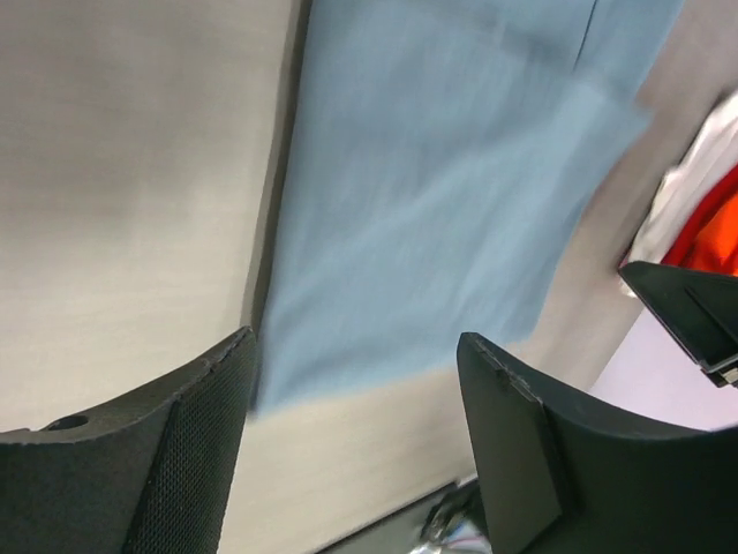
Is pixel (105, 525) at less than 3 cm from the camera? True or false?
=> False
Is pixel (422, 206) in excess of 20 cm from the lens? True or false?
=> True
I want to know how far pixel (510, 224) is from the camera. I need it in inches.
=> Around 12.0 in
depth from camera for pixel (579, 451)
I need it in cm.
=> Around 6.5 cm
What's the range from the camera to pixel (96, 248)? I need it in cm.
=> Around 16.2 cm
